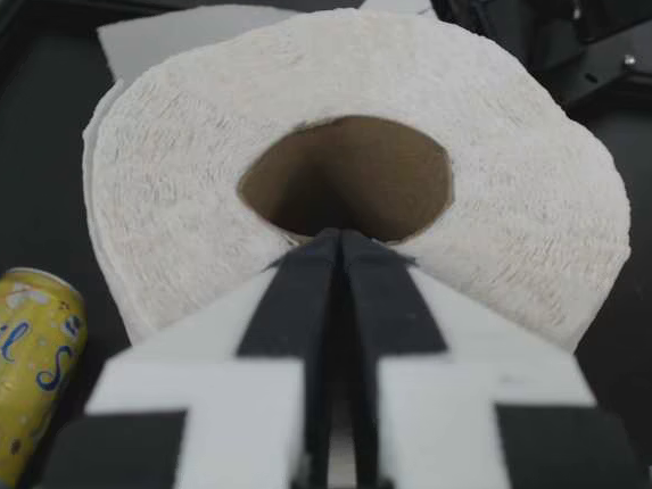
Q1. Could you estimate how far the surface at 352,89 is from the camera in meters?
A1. 0.141 m

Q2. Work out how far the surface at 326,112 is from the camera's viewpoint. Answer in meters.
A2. 0.138 m

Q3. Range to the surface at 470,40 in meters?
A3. 0.148 m

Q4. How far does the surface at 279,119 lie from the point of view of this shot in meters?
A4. 0.137 m

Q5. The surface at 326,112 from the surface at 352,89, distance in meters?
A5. 0.008 m

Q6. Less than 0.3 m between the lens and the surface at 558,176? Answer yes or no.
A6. yes

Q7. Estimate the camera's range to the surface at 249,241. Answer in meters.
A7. 0.125 m

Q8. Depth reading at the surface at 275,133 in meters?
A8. 0.136 m

